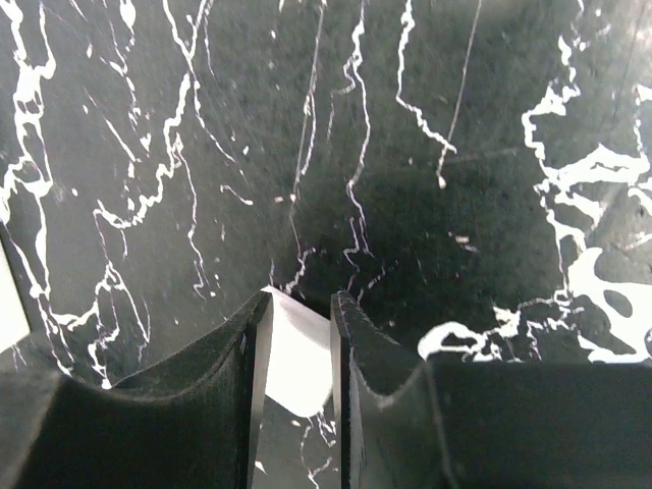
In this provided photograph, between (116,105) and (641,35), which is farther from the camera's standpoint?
(116,105)

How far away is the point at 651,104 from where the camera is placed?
0.320 ft

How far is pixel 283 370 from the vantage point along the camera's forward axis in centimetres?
16.8

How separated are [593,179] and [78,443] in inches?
4.58

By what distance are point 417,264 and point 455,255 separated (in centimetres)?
1.2

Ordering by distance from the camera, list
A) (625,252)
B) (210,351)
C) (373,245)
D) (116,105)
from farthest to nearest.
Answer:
1. (116,105)
2. (373,245)
3. (625,252)
4. (210,351)

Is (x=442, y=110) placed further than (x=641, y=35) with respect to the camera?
Yes

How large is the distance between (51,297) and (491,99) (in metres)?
0.228

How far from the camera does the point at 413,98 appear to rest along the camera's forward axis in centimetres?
11.7

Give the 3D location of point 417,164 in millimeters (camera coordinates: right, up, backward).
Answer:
(25, 22, -124)

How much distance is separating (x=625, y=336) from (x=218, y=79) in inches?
5.48

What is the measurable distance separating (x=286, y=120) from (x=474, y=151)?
5.5 cm

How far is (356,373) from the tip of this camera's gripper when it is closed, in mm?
72

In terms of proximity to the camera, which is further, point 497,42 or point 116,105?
point 116,105

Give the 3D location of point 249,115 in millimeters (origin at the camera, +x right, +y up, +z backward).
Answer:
(-24, 41, -139)

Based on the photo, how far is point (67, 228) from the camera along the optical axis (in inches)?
7.83

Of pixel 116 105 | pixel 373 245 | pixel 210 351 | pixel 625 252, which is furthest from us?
pixel 116 105

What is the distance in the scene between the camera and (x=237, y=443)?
93 millimetres

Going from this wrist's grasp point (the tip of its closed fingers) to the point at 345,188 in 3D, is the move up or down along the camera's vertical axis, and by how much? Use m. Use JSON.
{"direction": "up", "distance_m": 0.036}

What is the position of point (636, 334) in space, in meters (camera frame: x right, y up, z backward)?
(0.083, -0.024, -0.118)

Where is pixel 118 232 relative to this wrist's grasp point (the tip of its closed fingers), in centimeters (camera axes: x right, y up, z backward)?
(-7.9, 2.4, -3.7)

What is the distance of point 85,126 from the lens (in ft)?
0.557

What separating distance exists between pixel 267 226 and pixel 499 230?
0.246ft

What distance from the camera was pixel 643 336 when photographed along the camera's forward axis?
11.7cm

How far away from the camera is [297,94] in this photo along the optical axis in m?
0.130

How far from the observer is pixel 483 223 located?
123mm

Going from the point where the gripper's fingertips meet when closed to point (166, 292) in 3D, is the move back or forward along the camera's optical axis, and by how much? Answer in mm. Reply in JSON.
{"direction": "forward", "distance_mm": 40}
